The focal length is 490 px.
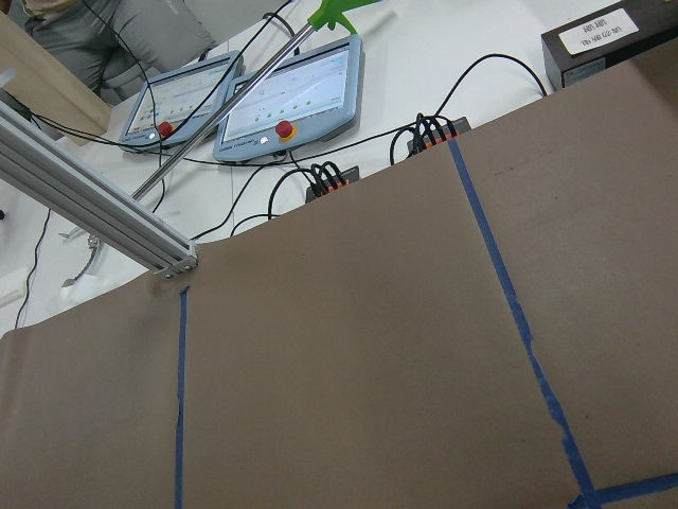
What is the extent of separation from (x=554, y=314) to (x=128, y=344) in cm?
54.4

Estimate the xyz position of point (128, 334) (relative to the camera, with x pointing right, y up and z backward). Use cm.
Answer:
(-29.6, -11.4, -68.6)

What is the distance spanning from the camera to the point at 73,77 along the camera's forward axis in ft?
3.944

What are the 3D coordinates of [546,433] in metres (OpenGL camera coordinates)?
(0.170, -0.149, -0.406)

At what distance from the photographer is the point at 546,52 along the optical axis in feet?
2.148

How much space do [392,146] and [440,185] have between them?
0.427 feet

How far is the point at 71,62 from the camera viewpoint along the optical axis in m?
1.427

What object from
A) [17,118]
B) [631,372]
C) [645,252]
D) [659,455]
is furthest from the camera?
[17,118]

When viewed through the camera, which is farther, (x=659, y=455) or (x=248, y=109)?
(x=248, y=109)

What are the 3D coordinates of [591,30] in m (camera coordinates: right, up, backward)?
(0.320, 0.284, -0.622)

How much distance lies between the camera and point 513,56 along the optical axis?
2.465ft

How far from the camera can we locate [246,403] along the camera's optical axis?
1.800ft

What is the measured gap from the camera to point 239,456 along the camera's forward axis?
20.48 inches

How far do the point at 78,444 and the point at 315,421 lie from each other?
0.345 m

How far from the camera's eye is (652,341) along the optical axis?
40.3 cm

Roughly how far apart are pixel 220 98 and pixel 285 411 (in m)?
0.720

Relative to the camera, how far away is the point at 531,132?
55.2 centimetres

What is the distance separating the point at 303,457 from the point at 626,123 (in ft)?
1.556

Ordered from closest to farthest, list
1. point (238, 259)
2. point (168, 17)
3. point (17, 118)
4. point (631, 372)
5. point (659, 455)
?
point (659, 455)
point (631, 372)
point (17, 118)
point (238, 259)
point (168, 17)

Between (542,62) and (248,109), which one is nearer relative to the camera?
(542,62)

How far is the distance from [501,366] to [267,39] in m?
0.934

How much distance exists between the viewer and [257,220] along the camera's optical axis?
835 millimetres

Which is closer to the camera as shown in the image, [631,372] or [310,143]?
[631,372]
